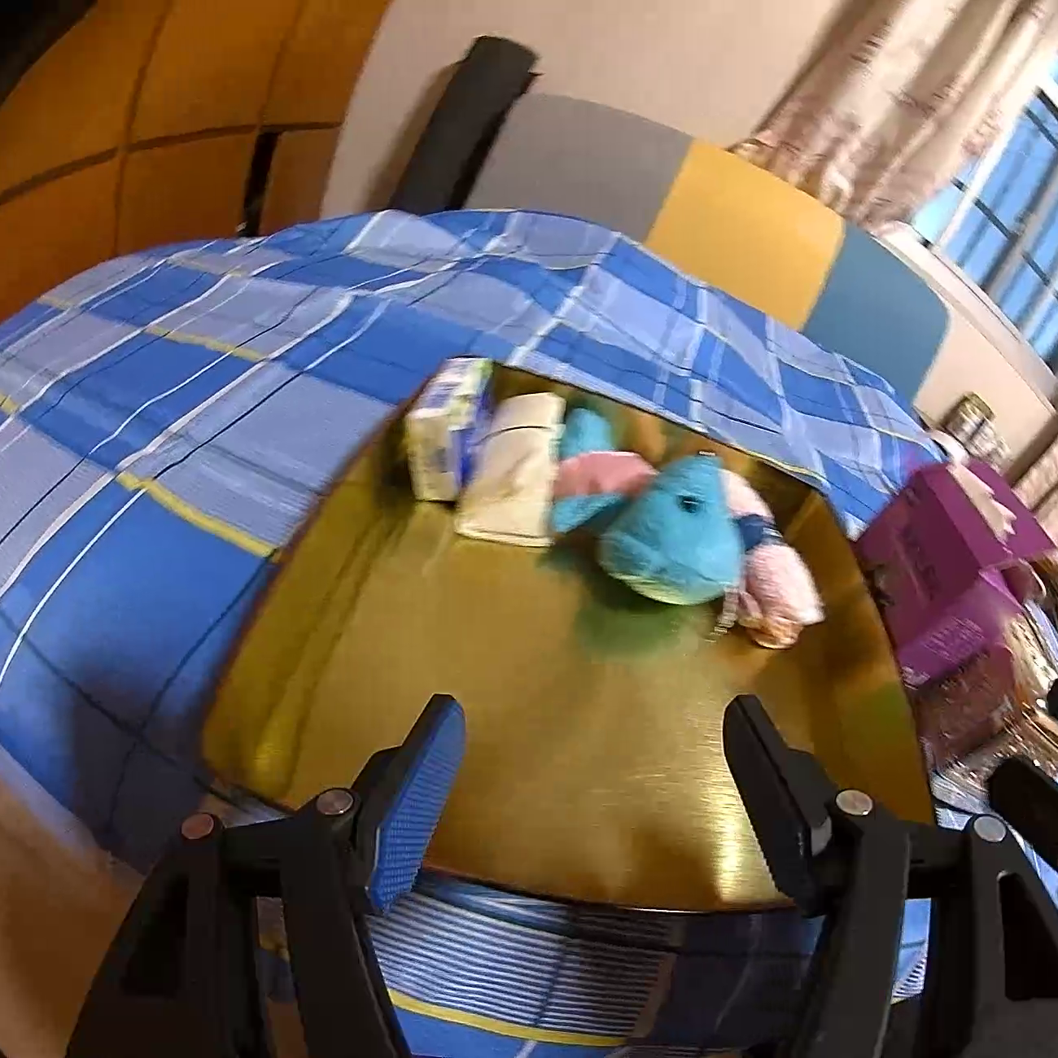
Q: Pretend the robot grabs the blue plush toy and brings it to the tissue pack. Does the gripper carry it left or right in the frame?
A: left
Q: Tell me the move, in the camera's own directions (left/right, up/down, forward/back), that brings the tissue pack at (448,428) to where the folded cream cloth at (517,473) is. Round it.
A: right by 3 cm, down by 2 cm, forward by 3 cm
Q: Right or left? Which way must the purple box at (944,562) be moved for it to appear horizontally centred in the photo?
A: left
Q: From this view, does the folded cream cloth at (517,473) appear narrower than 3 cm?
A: no
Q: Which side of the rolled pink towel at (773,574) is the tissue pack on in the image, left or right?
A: left
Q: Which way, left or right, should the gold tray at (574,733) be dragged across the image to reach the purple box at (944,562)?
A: right
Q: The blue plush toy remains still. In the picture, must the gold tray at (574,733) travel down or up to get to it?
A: up
